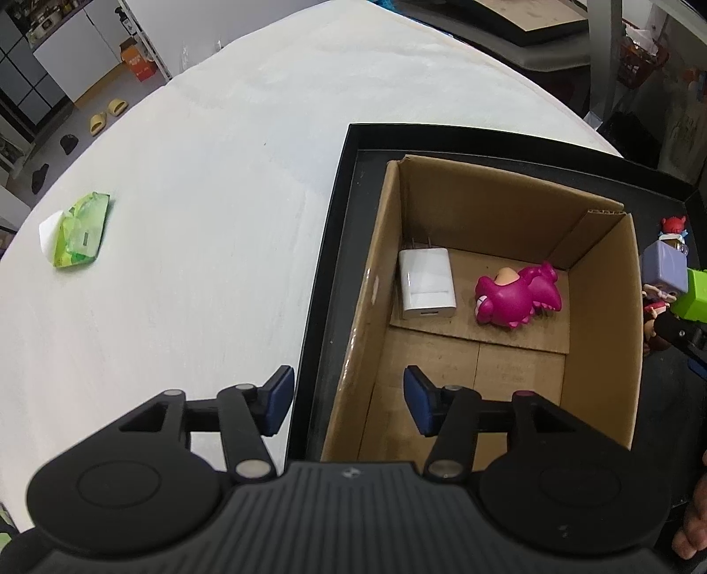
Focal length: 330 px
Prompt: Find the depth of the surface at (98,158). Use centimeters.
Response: 39.9 cm

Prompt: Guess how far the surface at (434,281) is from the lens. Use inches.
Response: 8.2 in

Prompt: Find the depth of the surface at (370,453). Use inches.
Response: 7.9 in

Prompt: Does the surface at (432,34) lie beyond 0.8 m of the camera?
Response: No

